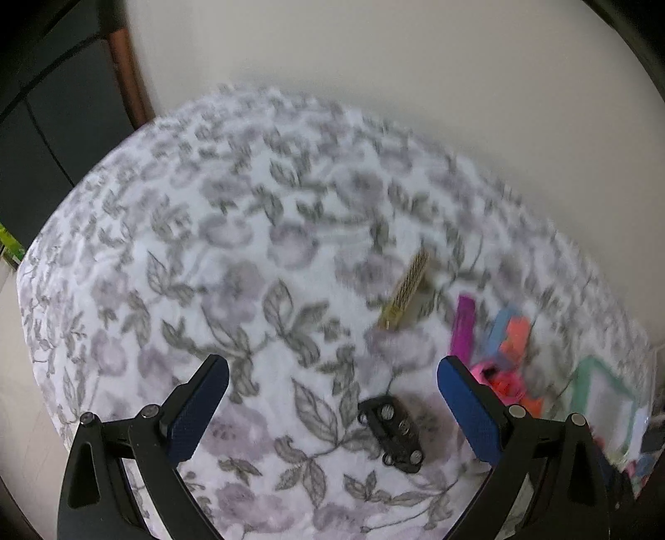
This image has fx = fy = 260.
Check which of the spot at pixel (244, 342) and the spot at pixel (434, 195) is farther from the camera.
spot at pixel (434, 195)
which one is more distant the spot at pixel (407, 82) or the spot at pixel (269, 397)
spot at pixel (407, 82)
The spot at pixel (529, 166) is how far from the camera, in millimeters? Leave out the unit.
285
